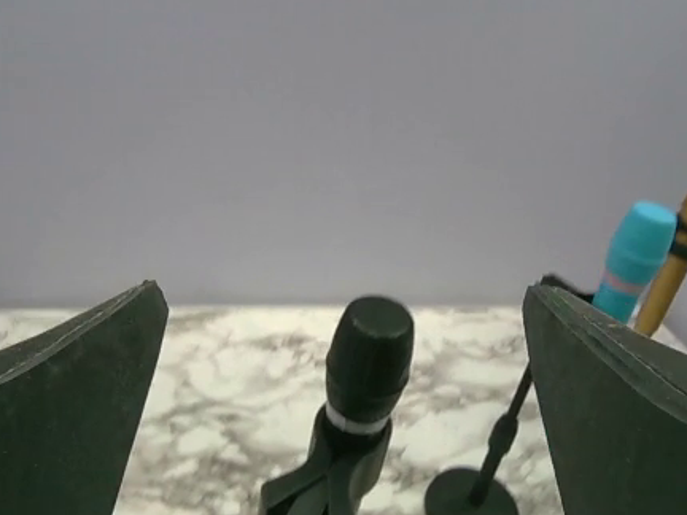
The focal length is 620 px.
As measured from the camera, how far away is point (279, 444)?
0.76m

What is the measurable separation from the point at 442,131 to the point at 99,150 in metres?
0.47

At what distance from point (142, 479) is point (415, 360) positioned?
0.41m

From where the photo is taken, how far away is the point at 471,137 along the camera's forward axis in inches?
35.88

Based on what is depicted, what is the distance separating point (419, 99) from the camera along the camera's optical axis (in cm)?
85.8

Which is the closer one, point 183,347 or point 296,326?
point 183,347

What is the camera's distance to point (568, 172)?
3.237ft

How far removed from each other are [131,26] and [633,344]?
0.75 m

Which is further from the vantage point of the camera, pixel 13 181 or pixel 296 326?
pixel 296 326

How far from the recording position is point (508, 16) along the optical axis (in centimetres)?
81.9

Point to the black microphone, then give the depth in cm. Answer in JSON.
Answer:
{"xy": [368, 377], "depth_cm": 32.0}

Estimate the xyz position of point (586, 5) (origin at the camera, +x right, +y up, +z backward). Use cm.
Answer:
(34.0, 35.2, -83.4)

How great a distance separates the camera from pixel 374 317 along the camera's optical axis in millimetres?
320

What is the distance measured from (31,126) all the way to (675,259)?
2.663 feet

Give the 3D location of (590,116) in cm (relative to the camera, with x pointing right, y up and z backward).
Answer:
(38.5, 21.8, -93.7)

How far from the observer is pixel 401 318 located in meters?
0.32

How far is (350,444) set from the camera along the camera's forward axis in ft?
1.14
